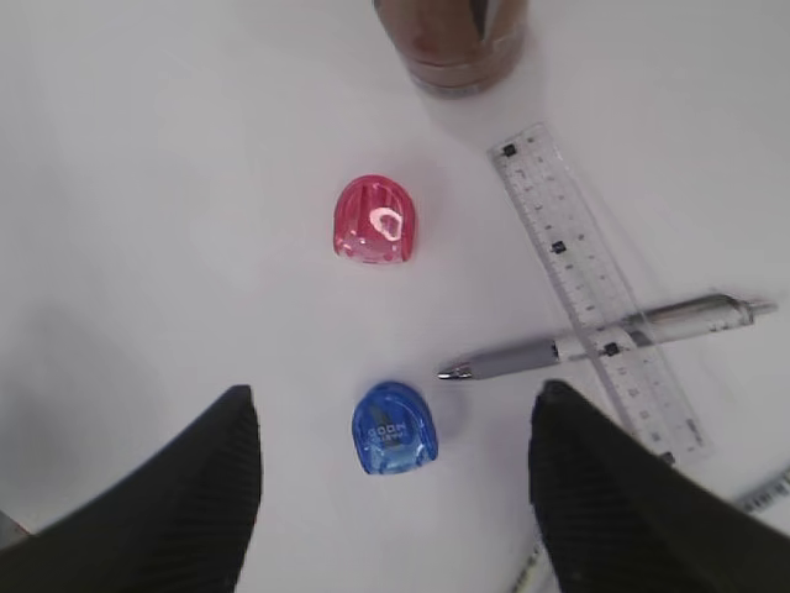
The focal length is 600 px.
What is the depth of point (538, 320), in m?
0.283
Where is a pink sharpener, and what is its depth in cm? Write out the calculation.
Position in the image: (375, 221)
Opposite edges: (373, 262), (378, 176)
Apparent size = √((378 − 373)² + (262 − 176)²) = 86 px
True size ≈ 4.0 cm
Depth = focal length × true size / apparent size = 600 × 4.0 / 86 = 27.9 cm
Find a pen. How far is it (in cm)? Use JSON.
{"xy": [519, 357], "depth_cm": 27.8}
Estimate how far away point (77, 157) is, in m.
0.326
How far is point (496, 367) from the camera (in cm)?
28.0
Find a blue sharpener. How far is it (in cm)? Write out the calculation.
Position in the image: (393, 429)
Opposite edges: (380, 385), (404, 472)
Apparent size = √((404 − 380)² + (472 − 385)²) = 90 px
True size ≈ 4.1 cm
Depth = focal length × true size / apparent size = 600 × 4.1 / 90 = 27.3 cm
